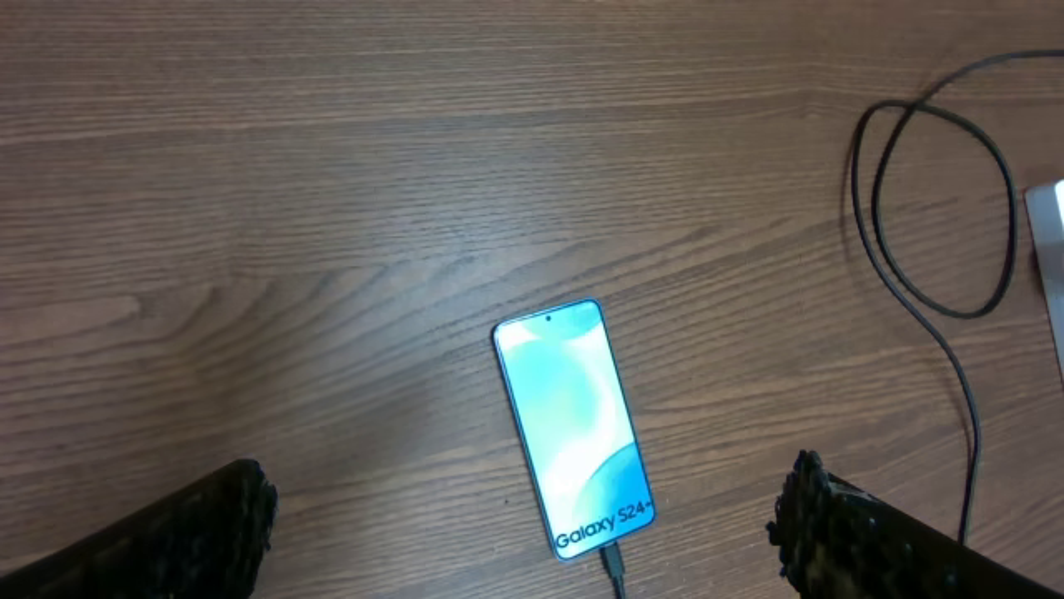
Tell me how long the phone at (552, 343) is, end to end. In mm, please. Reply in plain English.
The estimated length of the phone at (552, 343) is 157 mm.

